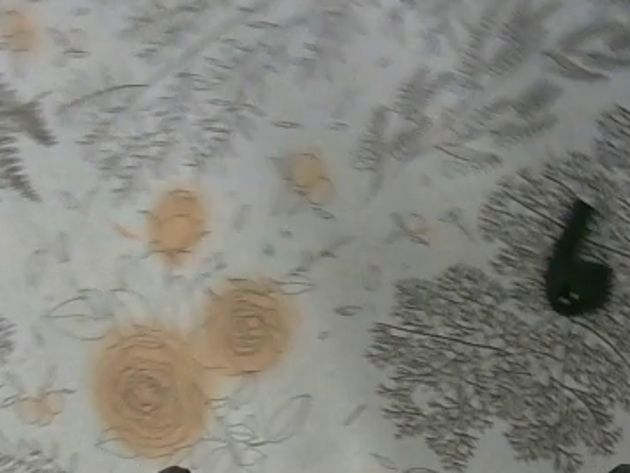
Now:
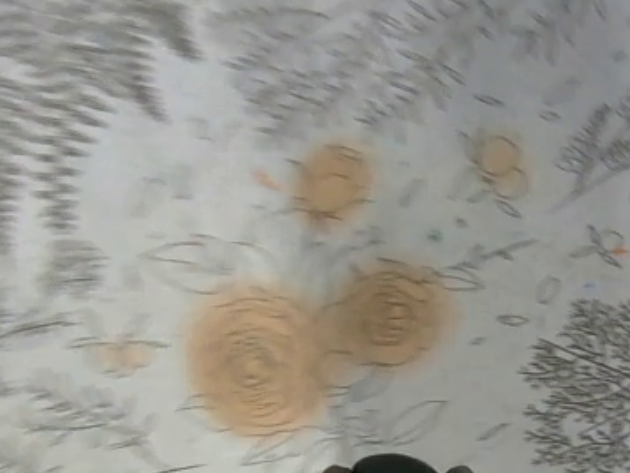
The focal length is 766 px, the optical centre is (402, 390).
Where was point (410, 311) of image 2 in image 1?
[262, 320]
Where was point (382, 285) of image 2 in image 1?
[235, 301]
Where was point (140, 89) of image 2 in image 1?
[15, 178]
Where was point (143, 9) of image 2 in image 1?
[6, 113]
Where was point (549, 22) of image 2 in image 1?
[319, 47]
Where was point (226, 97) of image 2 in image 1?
[82, 170]
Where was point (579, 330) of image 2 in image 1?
[406, 308]
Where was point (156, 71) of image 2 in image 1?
[24, 161]
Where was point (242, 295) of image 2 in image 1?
[126, 334]
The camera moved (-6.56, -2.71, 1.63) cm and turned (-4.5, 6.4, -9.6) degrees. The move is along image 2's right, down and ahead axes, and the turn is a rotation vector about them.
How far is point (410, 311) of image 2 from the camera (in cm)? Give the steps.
Same point in image 1: (262, 320)
Lens distortion: small
With the camera's turn undone = (262, 320) rotated by (4.5, -6.4, 9.6) degrees = (189, 226)
Disparity in x = 189 - 410 = -221 px
Pixels from centre = 189 - 402 = -213 px
Depth = (focal length * move right - pixels from centre * move ahead) / disparity = (766 * (-6.56) - (-213) * 1.63) / (-221) = (-5024.96 - (-347.19)) / (-221) = -4677.77 / (-221) = 21.2 cm
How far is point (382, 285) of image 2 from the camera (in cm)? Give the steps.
Same point in image 1: (235, 301)
Lens distortion: small
With the camera's turn undone = (235, 301) rotated by (4.5, -6.4, 9.6) degrees = (163, 201)
Disparity in x = 163 - 382 = -219 px
Pixels from centre = 163 - 402 = -239 px
Depth = (focal length * move right - pixels from centre * move ahead) / disparity = (766 * (-6.56) - (-239) * 1.63) / (-219) = (-5024.96 - (-389.57)) / (-219) = -4635.39 / (-219) = 21.2 cm
